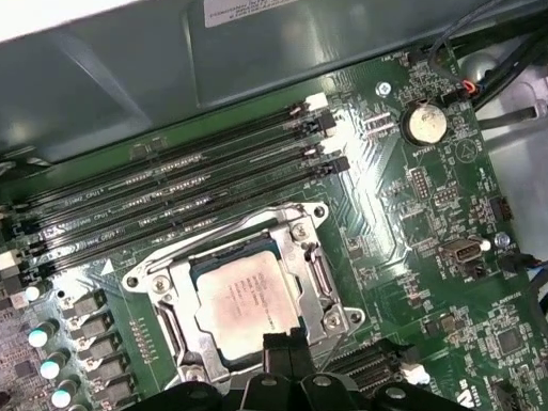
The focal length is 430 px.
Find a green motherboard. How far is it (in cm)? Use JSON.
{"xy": [36, 250], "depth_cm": 18.5}
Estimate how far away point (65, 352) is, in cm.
19.2
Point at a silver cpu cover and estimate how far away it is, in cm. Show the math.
Pixel: (262, 282)
Edge pixels: (161, 327), (328, 270)
Span in pixels = sqrt((328 - 161)^2 + (327 - 270)^2) = 176 px
Actual span: about 8.2 cm
Depth = focal length * actual span / span in pixels = 430 * 8.2 / 176 = 20.0 cm
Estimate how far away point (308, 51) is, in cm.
16.0
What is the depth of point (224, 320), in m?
0.195
